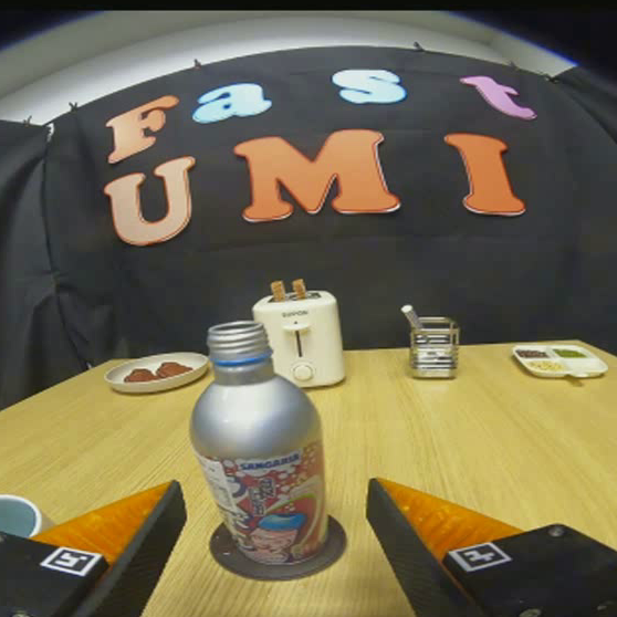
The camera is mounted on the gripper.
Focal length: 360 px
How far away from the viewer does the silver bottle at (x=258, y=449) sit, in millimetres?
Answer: 171 millimetres
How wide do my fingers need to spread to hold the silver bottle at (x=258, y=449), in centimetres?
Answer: 6.9 centimetres
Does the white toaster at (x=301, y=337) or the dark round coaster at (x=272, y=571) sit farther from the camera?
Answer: the white toaster
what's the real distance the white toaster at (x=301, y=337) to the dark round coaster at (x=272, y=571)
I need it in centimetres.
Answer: 44.1 centimetres
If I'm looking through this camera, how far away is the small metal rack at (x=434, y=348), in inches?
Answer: 21.2 inches
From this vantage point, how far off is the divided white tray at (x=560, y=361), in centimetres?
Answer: 46.0 centimetres
